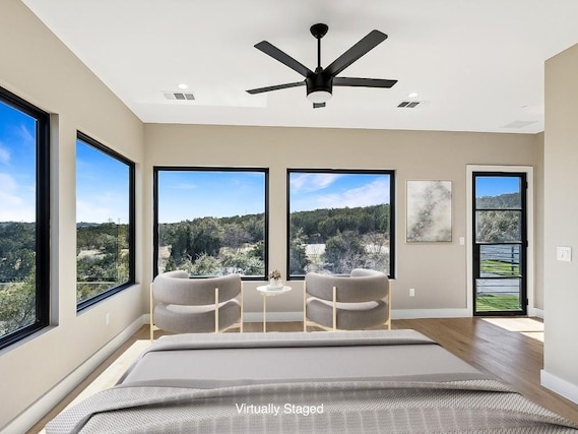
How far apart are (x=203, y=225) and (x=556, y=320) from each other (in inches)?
151

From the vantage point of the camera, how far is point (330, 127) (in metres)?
4.68

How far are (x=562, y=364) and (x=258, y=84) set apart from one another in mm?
3437

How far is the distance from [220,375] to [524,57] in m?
3.20

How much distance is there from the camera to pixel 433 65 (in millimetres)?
2939

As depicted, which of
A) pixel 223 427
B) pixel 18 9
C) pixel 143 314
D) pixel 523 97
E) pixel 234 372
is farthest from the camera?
pixel 143 314

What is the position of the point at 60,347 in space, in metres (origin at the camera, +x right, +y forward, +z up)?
(-1.67, 2.46, -0.95)

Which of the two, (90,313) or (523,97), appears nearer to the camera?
(90,313)

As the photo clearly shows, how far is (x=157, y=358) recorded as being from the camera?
1754 mm

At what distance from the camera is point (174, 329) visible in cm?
321

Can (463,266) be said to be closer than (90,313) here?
No

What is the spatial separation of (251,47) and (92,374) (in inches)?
119

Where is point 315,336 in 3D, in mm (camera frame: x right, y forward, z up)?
(154, 2030, -706)

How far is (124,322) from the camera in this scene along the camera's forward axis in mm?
3788

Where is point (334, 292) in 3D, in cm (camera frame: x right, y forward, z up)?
(43, 328, -72)

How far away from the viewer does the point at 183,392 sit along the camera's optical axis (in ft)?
4.34

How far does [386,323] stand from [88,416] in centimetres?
296

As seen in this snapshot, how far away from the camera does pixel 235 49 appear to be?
2.62 meters

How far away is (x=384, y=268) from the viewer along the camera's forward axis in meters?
4.92

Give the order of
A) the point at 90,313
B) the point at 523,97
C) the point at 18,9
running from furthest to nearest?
1. the point at 523,97
2. the point at 90,313
3. the point at 18,9

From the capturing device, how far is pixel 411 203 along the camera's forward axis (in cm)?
485

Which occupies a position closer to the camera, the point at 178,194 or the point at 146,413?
the point at 146,413

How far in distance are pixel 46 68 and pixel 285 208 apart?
9.79ft
